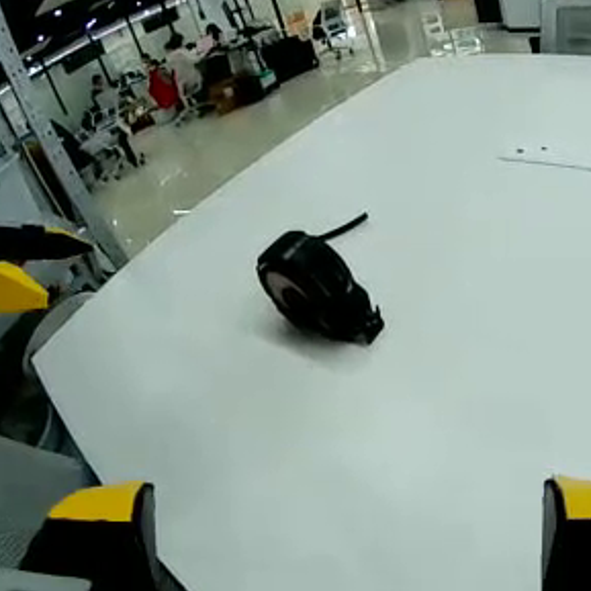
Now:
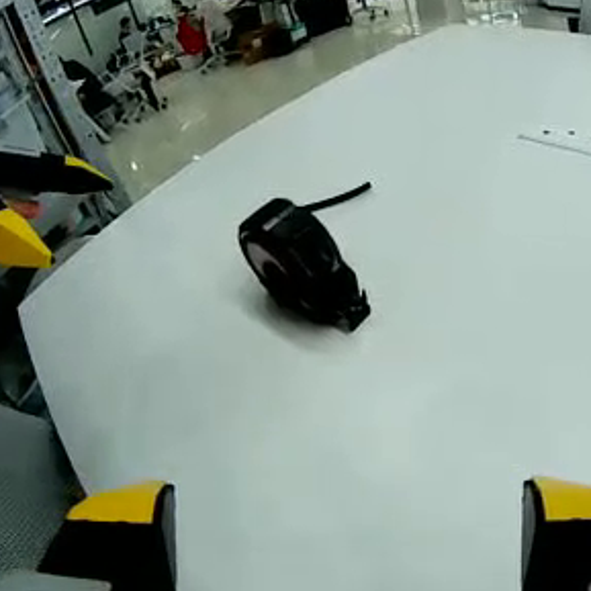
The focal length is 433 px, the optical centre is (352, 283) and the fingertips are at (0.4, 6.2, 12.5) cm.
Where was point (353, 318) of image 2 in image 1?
[369, 332]
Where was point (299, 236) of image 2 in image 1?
[315, 261]
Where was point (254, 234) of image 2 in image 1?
[273, 263]
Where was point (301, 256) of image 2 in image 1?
[319, 279]
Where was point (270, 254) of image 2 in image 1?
[290, 280]
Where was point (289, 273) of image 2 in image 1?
[308, 295]
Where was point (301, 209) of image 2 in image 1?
[314, 239]
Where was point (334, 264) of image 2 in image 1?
[348, 285]
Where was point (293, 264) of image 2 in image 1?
[312, 287]
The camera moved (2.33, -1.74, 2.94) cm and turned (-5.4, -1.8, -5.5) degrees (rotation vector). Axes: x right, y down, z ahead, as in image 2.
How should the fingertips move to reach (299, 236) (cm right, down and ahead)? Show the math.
In image 1: (315, 261)
Lens distortion: small
Without the rotation = (315, 261) rotated by (5.4, 1.8, 5.5) degrees = (333, 217)
Parallax in x = 333 - 299 = 34 px
Pixels from centre = 333 - 352 = -19 px
Depth = (focal length × move right - pixels from centre × move ahead) / parallax = (433 × 2.33 - (-19) × 2.94) / 34 = (1008.89 - (-55.86)) / 34 = 1064.75 / 34 = 31.3 cm
Right of the camera = (x - centre x) × depth / focal length = (299 - 352) × 31.3 / 433 = -3.8 cm
Down from the camera = (y - centre y) × depth / focal length = (236 - 283) × 31.3 / 433 = -3.4 cm
Offset = (right, down, depth) - fingertips = (-3.8, -3.4, 31.3) - (0.4, 6.2, 12.5) = (-4.2, -9.6, 18.8) cm
Between the fingers? no
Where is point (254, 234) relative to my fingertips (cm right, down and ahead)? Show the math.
In image 1: (273, 263)
Lens distortion: small
Without the rotation = (273, 263) rotated by (5.4, 1.8, 5.5) degrees = (291, 215)
Parallax in x = 291 - 254 = 37 px
Pixels from centre = 291 - 352 = -61 px
Depth = (focal length × move right - pixels from centre × move ahead) / parallax = (433 × 2.33 - (-61) × 2.94) / 37 = (1008.89 - (-179.34)) / 37 = 1188.23 / 37 = 32.1 cm
Right of the camera ≈ -7.4 cm
Down from the camera ≈ -3.8 cm
Offset = (right, down, depth) - fingertips = (-7.4, -3.8, 32.1) - (0.4, 6.2, 12.5) = (-7.8, -10.0, 19.6) cm
Between the fingers? no
